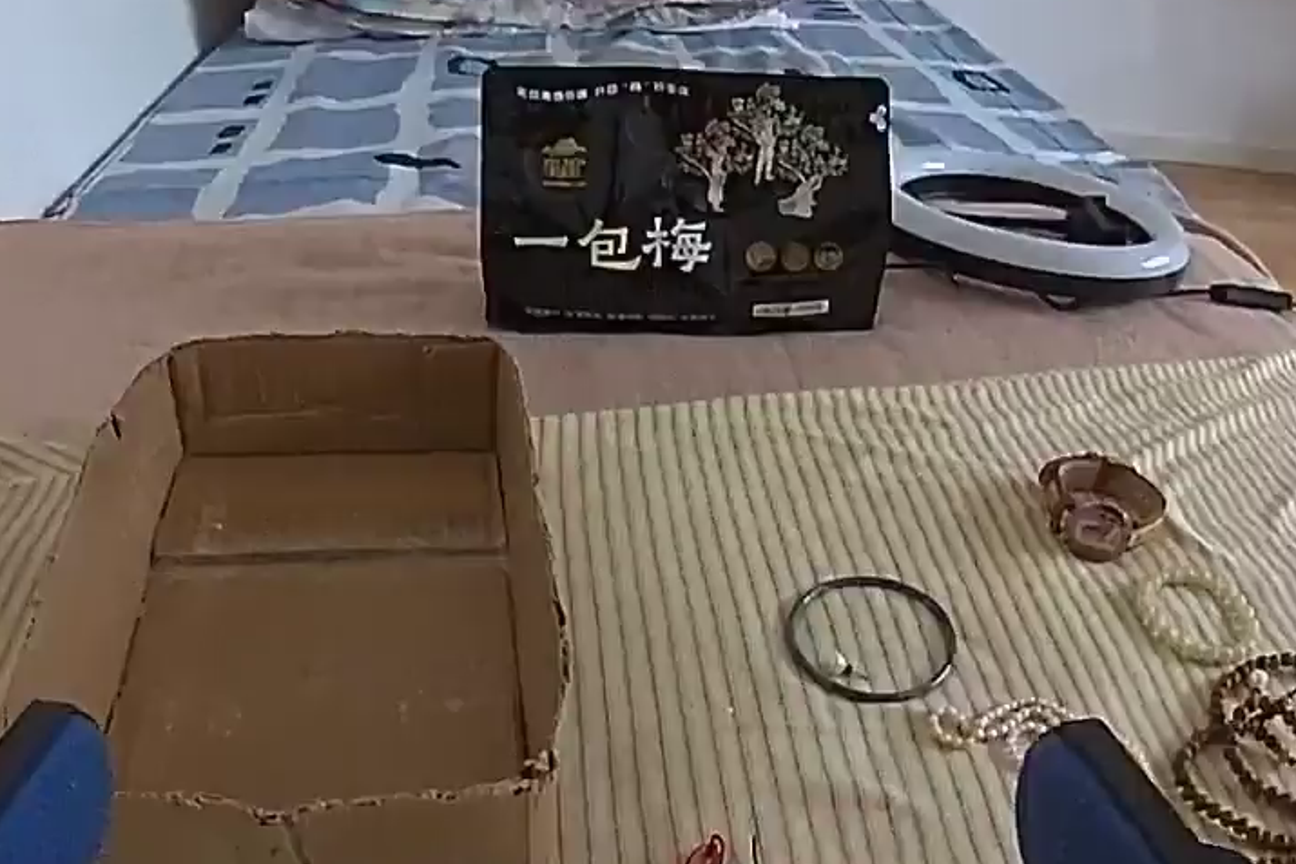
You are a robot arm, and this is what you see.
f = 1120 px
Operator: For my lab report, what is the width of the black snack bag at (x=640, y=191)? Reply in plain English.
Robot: The true width of the black snack bag at (x=640, y=191) is 0.149 meters.
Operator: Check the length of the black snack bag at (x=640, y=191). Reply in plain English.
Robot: The physical length of the black snack bag at (x=640, y=191) comes to roughly 0.234 meters.
